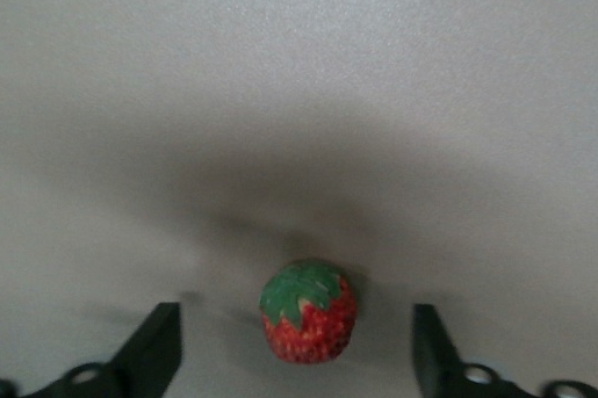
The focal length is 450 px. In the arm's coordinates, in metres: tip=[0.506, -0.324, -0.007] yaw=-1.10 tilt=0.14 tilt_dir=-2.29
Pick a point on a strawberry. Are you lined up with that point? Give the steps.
Strawberry: at (307, 303)
Where the gripper would land: (297, 318)
Offset right in the image ≈ 0.005 m
Offset up in the image ≈ 0.022 m
Image right, in the arm's axes = (cos(yaw), sin(yaw)) = (cos(-1.10), sin(-1.10)) = (0.454, -0.891)
Image up, in the arm's axes = (-sin(yaw), cos(yaw)) = (0.891, 0.454)
Move = offset right × image right + offset up × image up = 0.005 × (0.454, -0.891) + 0.022 × (0.891, 0.454) = (0.022, 0.006) m
Goal = tip + move = (0.506, -0.324) + (0.022, 0.006) = (0.528, -0.318) m
Distance to move = √(0.022² + 0.006²) = 0.023 m
Lined up (within 0.02 m)? 0.023 ≥ 0.02, so no
